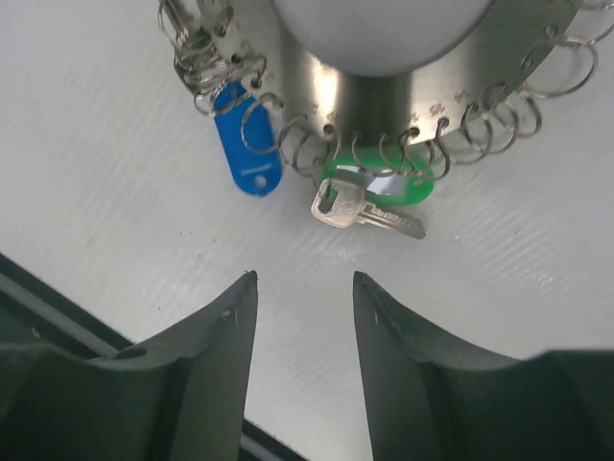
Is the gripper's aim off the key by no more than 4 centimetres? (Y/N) Y
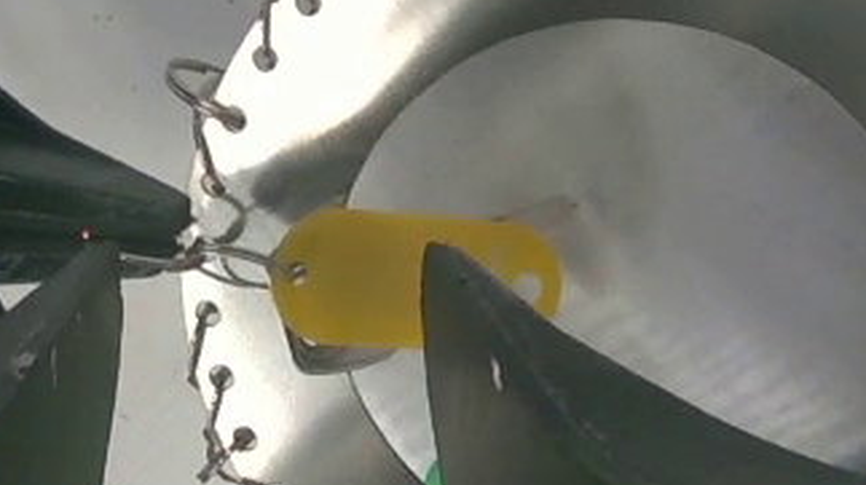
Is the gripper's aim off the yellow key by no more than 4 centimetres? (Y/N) Y
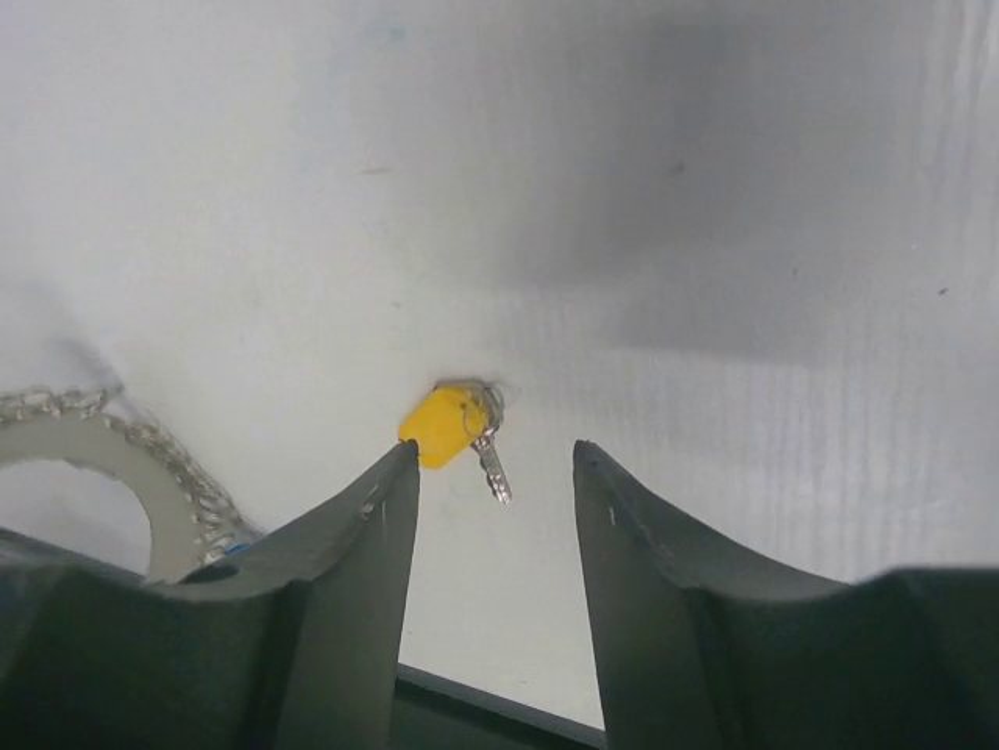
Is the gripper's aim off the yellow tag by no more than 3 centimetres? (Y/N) N
